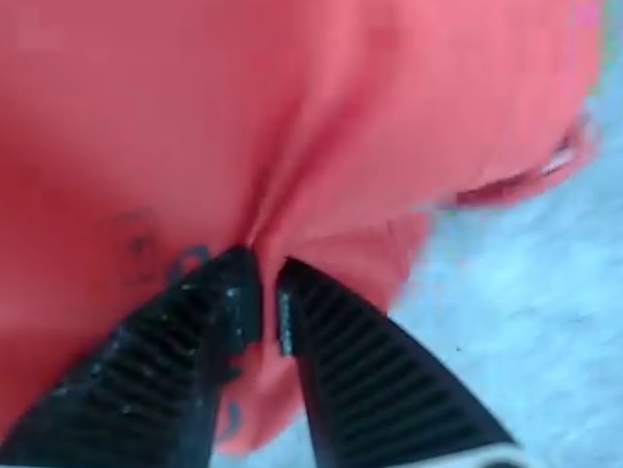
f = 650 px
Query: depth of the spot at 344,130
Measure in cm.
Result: 12.9 cm.
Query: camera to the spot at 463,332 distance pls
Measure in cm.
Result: I'd estimate 21.9 cm.
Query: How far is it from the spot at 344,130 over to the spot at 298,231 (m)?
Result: I get 0.023 m.
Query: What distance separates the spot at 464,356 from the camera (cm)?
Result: Around 22.6 cm.
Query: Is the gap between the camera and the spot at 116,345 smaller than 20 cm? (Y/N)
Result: Y
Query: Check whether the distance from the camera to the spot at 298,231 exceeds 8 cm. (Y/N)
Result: Y
